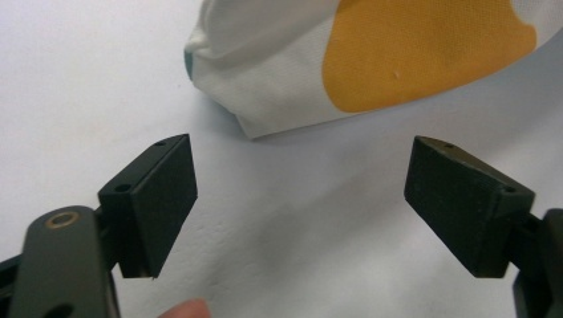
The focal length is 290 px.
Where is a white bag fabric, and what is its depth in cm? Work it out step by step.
Location: (302, 62)
Edges: (187, 68), (499, 68)
Apparent size = 499 - 187 = 312 px
Actual size: about 15.0 cm
Distance = focal length * actual size / apparent size = 290 * 15.0 / 312 = 13.9 cm
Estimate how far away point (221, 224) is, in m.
0.141
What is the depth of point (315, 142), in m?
0.169
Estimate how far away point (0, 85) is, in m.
0.187
